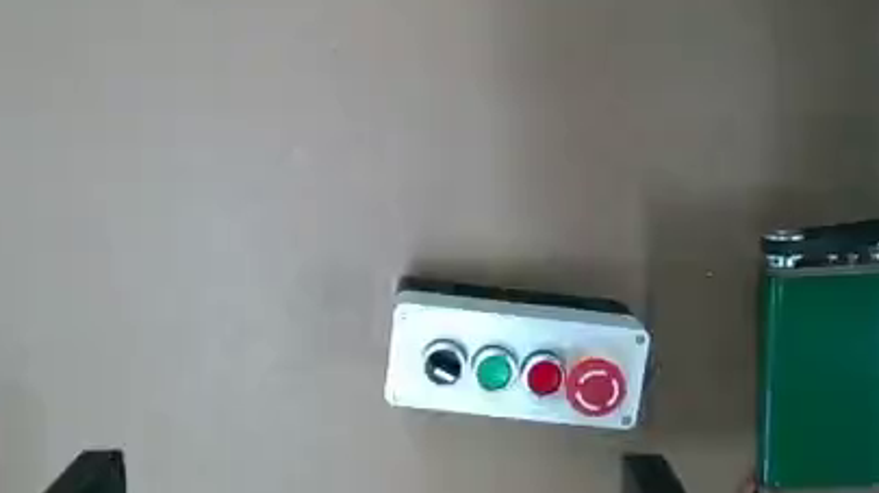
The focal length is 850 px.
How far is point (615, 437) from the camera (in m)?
0.64
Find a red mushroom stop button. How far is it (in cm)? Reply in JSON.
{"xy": [597, 387], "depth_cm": 54.1}
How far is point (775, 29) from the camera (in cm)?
59.0
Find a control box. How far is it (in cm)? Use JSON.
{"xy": [476, 350], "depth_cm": 55.5}
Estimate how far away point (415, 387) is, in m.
0.56
